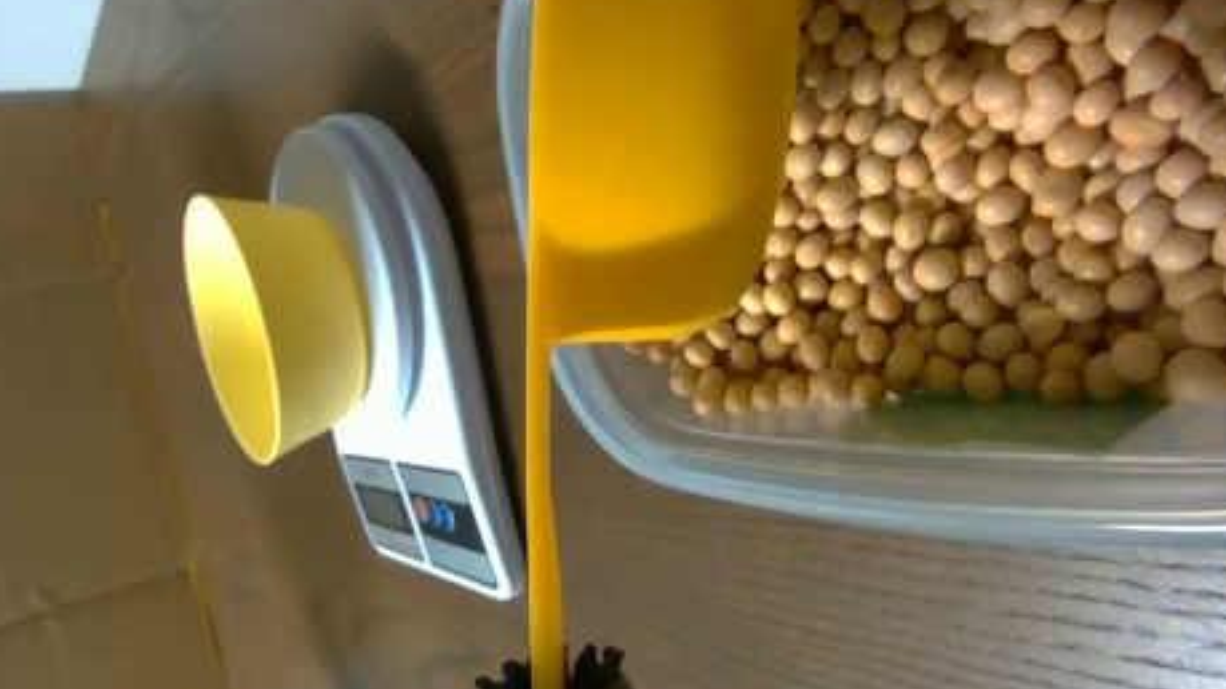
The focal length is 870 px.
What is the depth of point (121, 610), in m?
1.075
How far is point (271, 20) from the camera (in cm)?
47.5
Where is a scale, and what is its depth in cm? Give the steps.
Position in the image: (418, 444)
Opposite edges: (334, 116), (458, 583)
Apparent span = sqrt((458 - 334)^2 + (583 - 116)^2) = 483 px
True span ≈ 21.6 cm
Depth = focal length * true span / apparent span = 870 * 21.6 / 483 = 38.9 cm
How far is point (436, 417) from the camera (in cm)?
36.8
